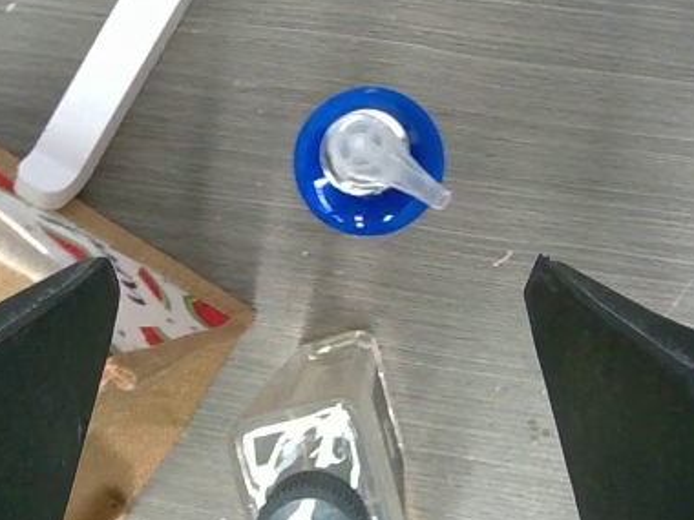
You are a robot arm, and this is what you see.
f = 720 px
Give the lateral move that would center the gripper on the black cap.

Left: 0.3 cm.

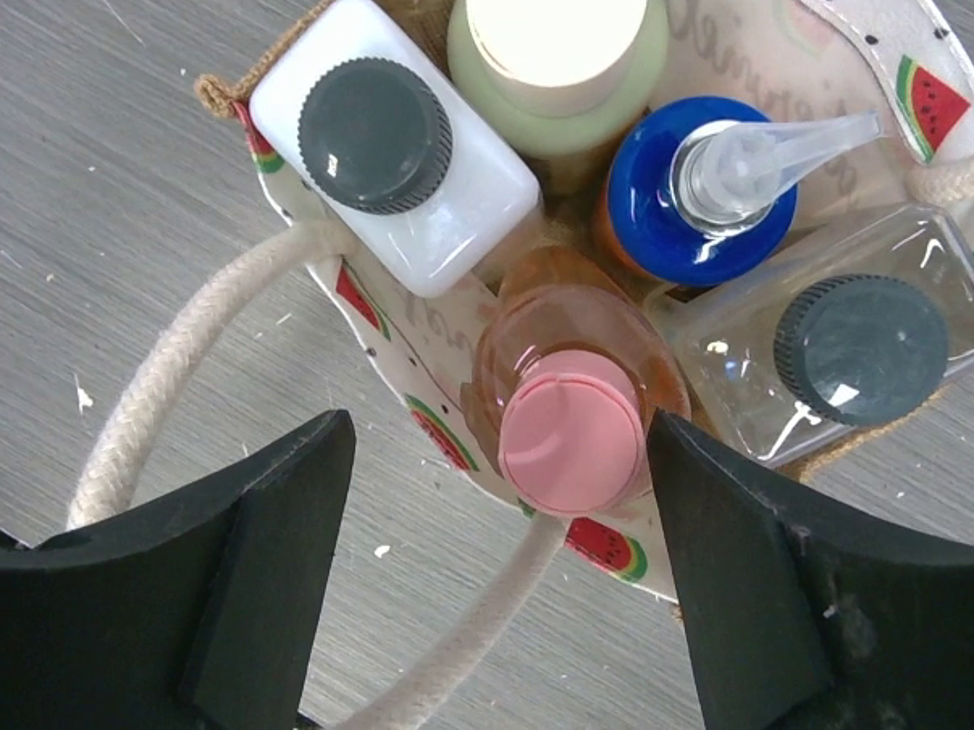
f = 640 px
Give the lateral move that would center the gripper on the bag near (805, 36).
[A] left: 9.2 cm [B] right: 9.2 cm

[B]

